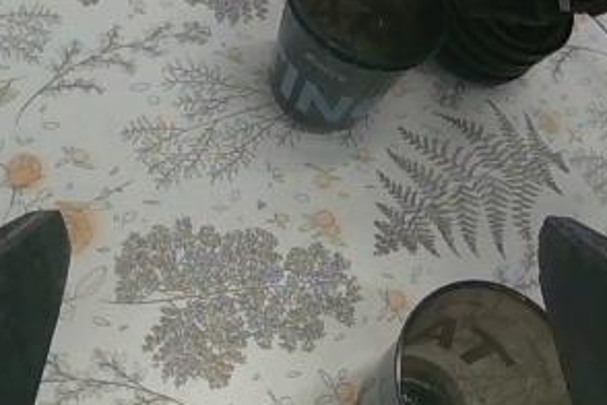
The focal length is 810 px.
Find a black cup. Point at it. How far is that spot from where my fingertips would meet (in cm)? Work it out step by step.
Where the fingertips would meet: at (300, 235), depth ~ 14.9 cm
Black cup: at (368, 5), depth ~ 45.5 cm
Ahead = object depth - fingertip depth = 45.5 - 14.9 = 30.6 cm
Right of the fingertips ~ 3.5 cm
Down from the fingertips ~ -9.2 cm
Distance = sqrt(ahead**2 + right**2 + down**2) = sqrt(30.6**2 + 3.5**2 + (-9.2)**2) = 32.1 cm
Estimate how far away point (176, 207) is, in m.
0.439
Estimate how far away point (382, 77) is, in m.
0.410
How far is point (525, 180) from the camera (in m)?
0.516
